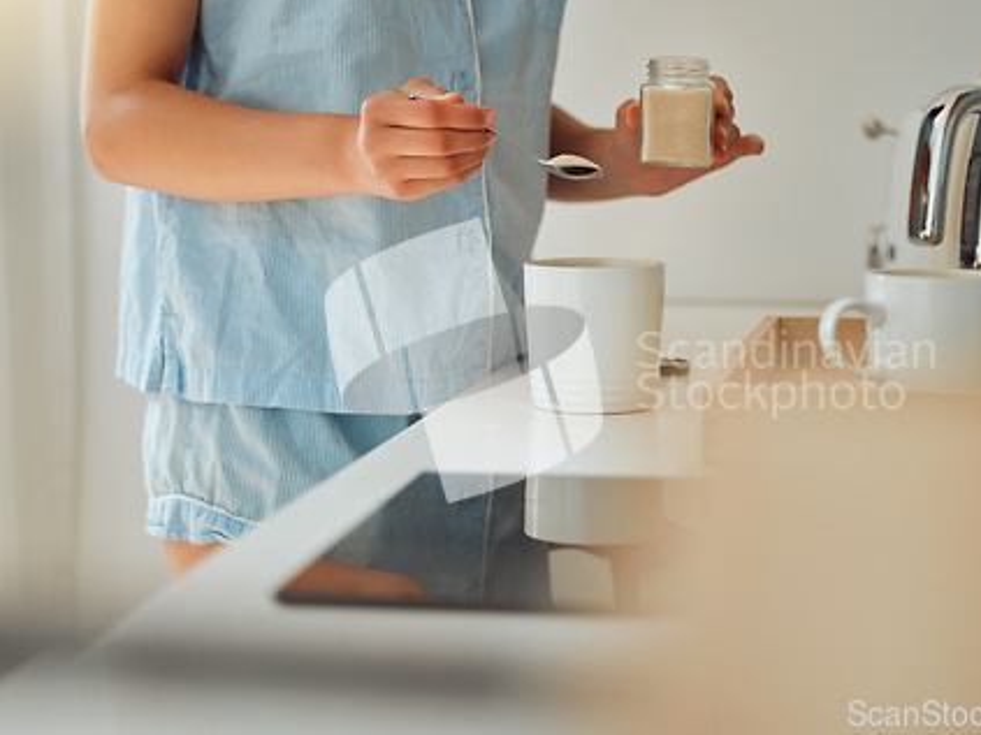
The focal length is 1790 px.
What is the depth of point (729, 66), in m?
1.19
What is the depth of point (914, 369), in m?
1.00
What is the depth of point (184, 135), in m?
1.18
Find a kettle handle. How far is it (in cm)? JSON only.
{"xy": [940, 168], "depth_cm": 117.3}
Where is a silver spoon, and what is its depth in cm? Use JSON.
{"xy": [555, 163], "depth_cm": 118.6}
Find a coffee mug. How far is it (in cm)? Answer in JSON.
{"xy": [933, 330], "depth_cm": 100.8}
